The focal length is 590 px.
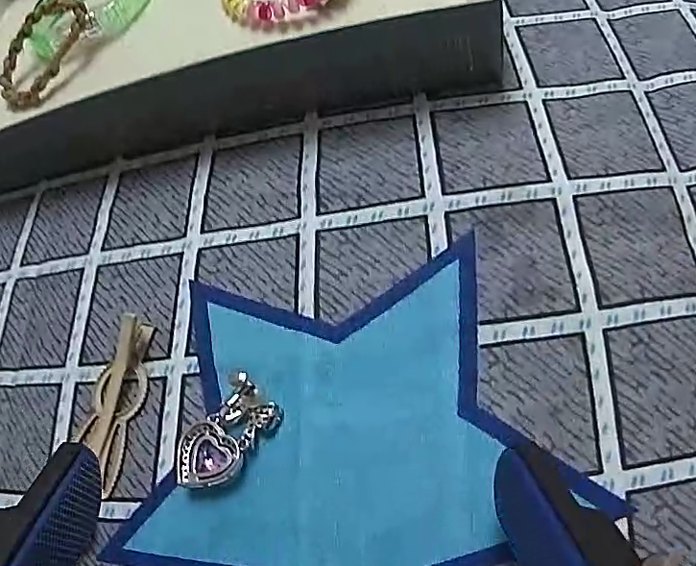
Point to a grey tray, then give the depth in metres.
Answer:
[214, 119], 0.205 metres

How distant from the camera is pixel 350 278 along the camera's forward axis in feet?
0.564

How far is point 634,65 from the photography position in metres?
0.191

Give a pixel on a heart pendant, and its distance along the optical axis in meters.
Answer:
(220,453), 0.149 meters

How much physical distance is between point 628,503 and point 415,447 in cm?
5.7

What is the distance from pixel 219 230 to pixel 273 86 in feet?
0.173

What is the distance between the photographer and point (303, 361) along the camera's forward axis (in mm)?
162

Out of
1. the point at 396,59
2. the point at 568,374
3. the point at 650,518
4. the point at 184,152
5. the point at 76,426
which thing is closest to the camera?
the point at 650,518

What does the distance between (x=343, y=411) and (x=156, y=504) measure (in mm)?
58

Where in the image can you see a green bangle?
(100, 0)

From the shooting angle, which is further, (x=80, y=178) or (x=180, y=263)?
(x=80, y=178)

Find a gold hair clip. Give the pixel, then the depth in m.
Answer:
(118, 384), 0.165 m

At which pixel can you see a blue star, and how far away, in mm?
(360, 486), 142 mm

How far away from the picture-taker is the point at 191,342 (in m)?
0.172

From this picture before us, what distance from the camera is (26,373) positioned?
0.586ft

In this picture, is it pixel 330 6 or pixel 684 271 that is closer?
pixel 684 271

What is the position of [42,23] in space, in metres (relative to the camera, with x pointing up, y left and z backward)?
(0.138, 0.157, -0.259)

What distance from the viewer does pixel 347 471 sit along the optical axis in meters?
0.145

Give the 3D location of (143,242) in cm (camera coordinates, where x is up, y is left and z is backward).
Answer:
(1.4, 7.0, -19.5)

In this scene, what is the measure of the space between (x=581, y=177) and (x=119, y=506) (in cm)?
16.8

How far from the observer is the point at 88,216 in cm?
20.7

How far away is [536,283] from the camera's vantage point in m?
0.158
